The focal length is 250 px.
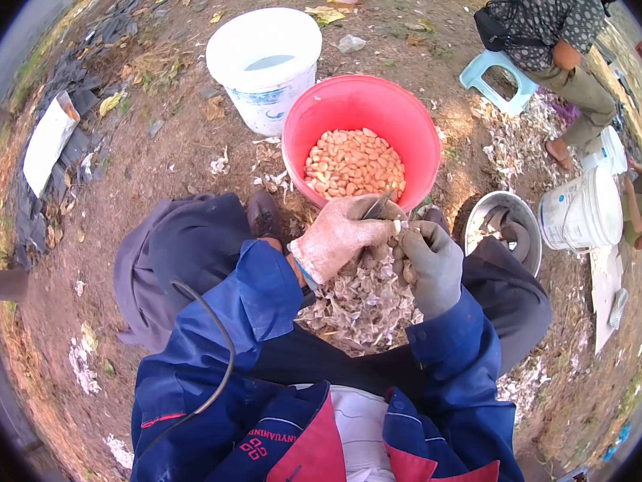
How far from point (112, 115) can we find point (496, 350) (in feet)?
5.046

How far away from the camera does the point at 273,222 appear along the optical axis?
70.8 centimetres

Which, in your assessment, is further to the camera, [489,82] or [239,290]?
[489,82]

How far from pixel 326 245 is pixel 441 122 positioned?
0.787 meters

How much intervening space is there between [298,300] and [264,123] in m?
0.423

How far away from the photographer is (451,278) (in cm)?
27.4

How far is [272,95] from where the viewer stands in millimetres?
500

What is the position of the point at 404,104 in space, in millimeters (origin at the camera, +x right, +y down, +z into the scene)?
(175, -285, 442)

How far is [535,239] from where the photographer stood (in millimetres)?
633

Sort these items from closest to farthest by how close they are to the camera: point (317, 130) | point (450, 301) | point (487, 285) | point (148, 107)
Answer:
point (450, 301)
point (487, 285)
point (317, 130)
point (148, 107)

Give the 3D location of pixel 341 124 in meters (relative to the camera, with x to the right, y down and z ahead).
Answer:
(0.053, -0.313, 0.613)

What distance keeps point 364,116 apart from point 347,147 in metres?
0.097

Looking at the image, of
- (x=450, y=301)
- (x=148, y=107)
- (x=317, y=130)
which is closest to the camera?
(x=450, y=301)

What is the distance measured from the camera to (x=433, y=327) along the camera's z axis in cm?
29.1

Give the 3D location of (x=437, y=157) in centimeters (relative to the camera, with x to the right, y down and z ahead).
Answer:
(22.8, -16.3, 42.7)

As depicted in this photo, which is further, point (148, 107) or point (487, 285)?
point (148, 107)

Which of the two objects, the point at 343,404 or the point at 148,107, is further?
the point at 148,107

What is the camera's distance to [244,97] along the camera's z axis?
19.67 inches

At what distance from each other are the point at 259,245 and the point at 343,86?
385 millimetres

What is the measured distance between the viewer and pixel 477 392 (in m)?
0.262

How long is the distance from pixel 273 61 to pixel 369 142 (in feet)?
1.087

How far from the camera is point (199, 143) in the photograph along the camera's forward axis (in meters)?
0.784

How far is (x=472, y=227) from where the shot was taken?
0.741 meters
